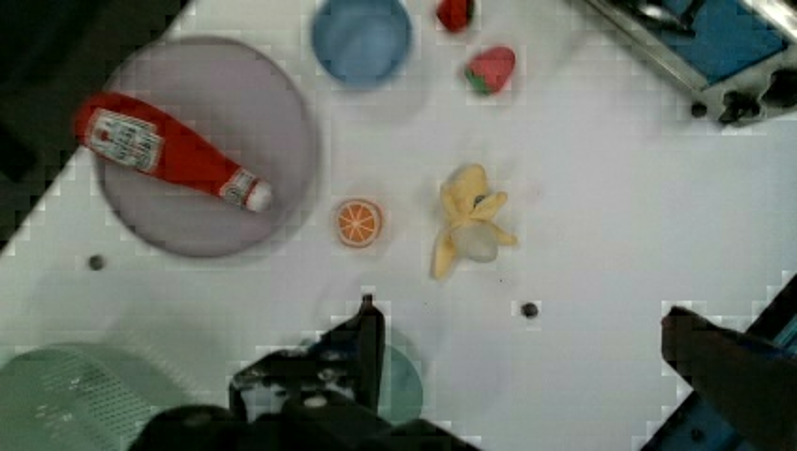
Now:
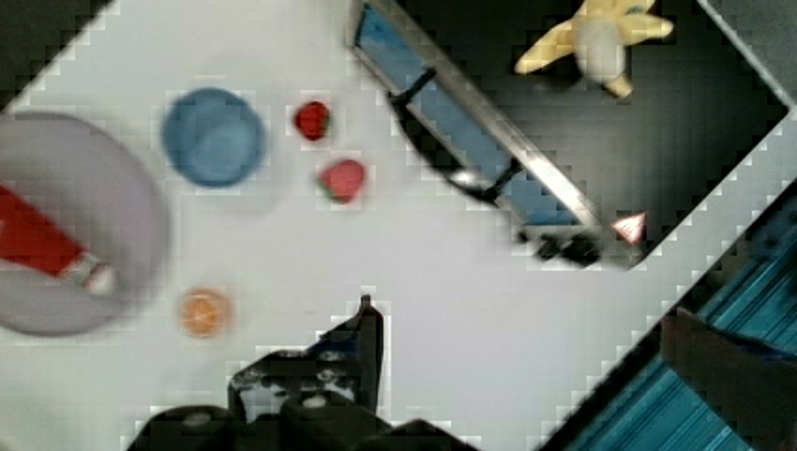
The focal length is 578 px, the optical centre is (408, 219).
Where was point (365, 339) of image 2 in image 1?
on the gripper
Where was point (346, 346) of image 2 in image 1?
on the gripper
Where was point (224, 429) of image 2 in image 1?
on the gripper
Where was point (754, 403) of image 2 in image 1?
on the gripper
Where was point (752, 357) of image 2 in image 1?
on the gripper
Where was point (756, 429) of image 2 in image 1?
on the gripper
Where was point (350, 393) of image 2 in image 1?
on the gripper
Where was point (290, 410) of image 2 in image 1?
on the gripper
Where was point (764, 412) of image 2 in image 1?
on the gripper
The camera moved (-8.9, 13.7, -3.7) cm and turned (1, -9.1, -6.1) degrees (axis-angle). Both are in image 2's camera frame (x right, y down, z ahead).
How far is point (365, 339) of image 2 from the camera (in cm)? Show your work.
In image 1: it moves with the camera, so can't triangulate
Estimated depth ~ 13.3 cm
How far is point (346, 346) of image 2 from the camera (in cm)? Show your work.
In image 1: it moves with the camera, so can't triangulate
Estimated depth ~ 12.8 cm
